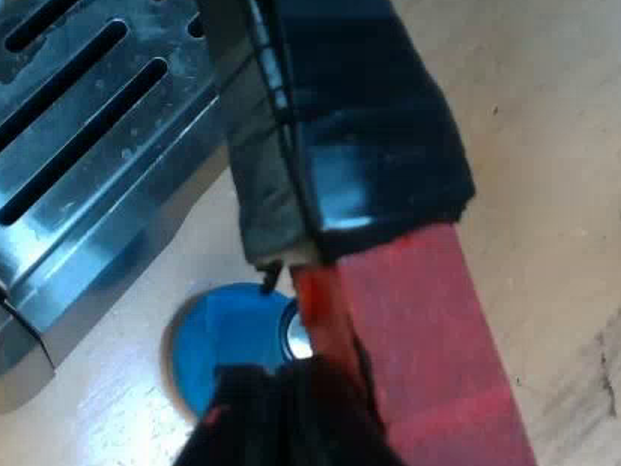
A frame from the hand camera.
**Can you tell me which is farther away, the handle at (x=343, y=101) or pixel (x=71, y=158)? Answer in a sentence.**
Comparing pixel (x=71, y=158) and the handle at (x=343, y=101), the more distant object is pixel (x=71, y=158).

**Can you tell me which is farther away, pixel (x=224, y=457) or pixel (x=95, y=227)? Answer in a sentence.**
Comparing pixel (x=95, y=227) and pixel (x=224, y=457), the more distant object is pixel (x=95, y=227).

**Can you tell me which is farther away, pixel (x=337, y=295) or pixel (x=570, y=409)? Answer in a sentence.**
Comparing pixel (x=570, y=409) and pixel (x=337, y=295), the more distant object is pixel (x=570, y=409).

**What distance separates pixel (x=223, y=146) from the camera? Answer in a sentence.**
Seen from the camera, pixel (x=223, y=146) lies at a depth of 269 millimeters.

